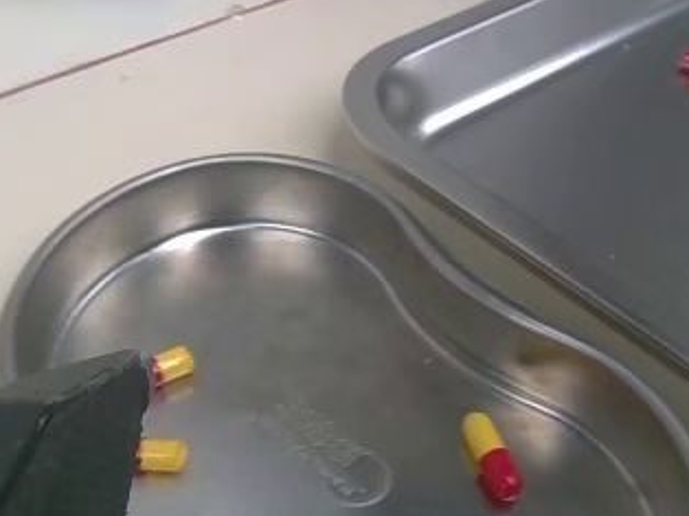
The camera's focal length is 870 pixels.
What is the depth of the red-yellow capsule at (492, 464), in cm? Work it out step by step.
Actual size ~ 2.3 cm
Endpoints: (468, 415), (512, 503)
Apparent size = sqrt((512 - 468)**2 + (503 - 415)**2) = 98 px
Depth = focal length * actual size / apparent size = 870 * 2.3 / 98 = 20.4 cm
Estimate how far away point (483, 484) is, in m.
0.195
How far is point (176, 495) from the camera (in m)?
0.192
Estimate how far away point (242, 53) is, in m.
0.330
